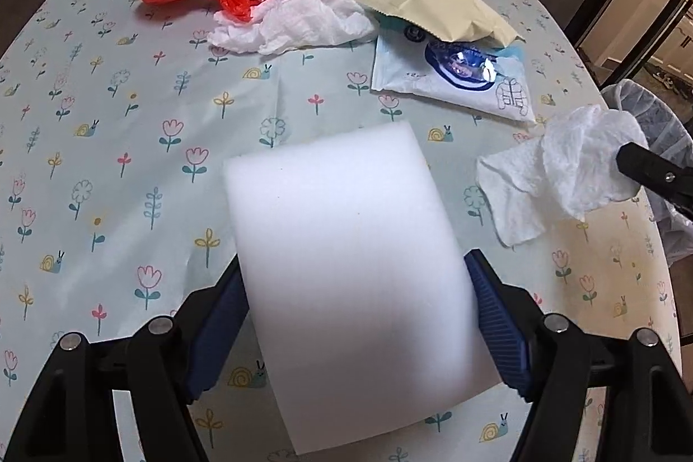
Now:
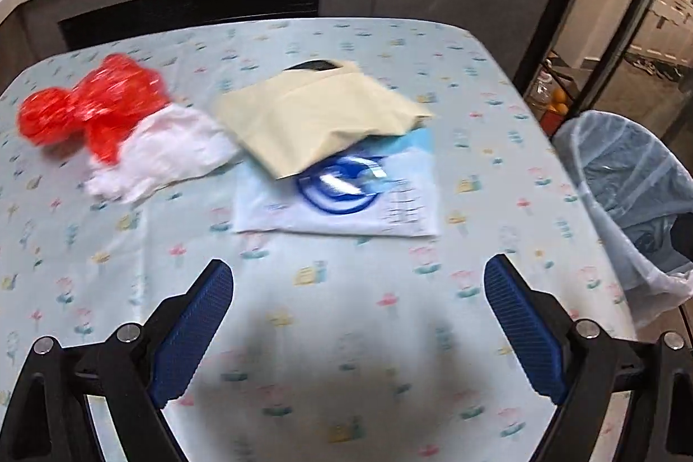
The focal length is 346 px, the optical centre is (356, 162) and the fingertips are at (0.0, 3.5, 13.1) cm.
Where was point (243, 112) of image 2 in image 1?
out of view
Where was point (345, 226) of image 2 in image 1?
[470, 100]
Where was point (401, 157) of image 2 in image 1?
[507, 61]
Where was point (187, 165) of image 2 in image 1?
[325, 32]
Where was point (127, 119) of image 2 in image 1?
out of view
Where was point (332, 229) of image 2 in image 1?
[459, 100]
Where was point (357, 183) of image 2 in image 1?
[477, 71]
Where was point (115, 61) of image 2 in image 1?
out of view
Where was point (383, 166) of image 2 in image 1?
[495, 63]
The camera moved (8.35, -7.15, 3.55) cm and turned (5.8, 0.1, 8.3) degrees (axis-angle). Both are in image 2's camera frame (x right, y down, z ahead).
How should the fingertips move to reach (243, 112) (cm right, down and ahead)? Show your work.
Match in image 1: out of view, so can't triangulate
Estimated depth ≈ 22.3 cm
Right of the camera ≈ -7.6 cm
Down from the camera ≈ -3.4 cm
Offset = (right, down, depth) - fingertips = (-7.6, -3.4, 22.3) - (0.0, 3.5, 13.1) = (-7.6, -6.9, 9.2) cm
Would the fingertips close on that exact spot? no
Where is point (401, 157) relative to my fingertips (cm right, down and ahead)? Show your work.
Match in image 1: (507, 61)
Lens distortion: too large to triangulate
Estimated depth ≈ 22.7 cm
Right of the camera = (x - centre x) * depth / focal length = (401 - 356) * 22.7 / 346 = 3.0 cm
Down from the camera = (y - centre y) * depth / focal length = (157 - 162) * 22.7 / 346 = -0.3 cm
Offset = (right, down, depth) - fingertips = (3.0, -0.3, 22.7) - (0.0, 3.5, 13.1) = (3.0, -3.8, 9.6) cm
Would the fingertips close on that exact spot? no
